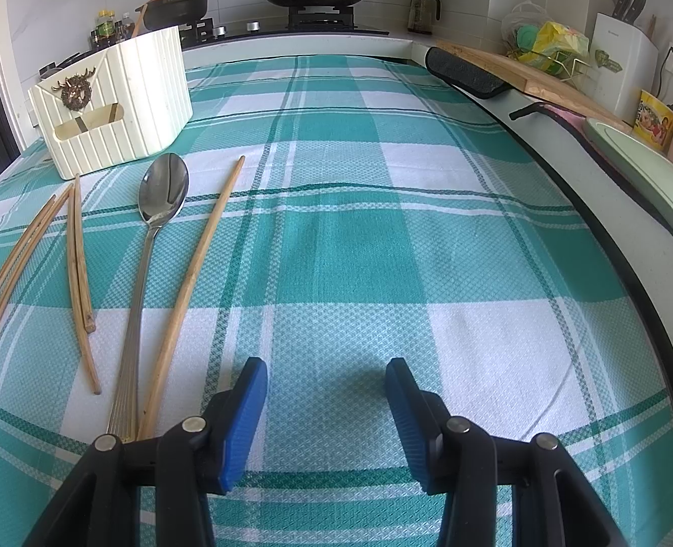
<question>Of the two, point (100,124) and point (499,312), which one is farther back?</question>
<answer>Point (100,124) is the more distant one.</answer>
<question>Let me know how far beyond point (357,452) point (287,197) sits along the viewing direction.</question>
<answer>That's about 3.9 inches.</answer>
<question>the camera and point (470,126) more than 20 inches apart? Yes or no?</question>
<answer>No</answer>
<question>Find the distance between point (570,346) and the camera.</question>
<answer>I'd say 5.1 inches.</answer>
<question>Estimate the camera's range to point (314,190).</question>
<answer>Around 8.1 inches.</answer>
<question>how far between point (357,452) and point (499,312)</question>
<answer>3.9 inches or so.</answer>
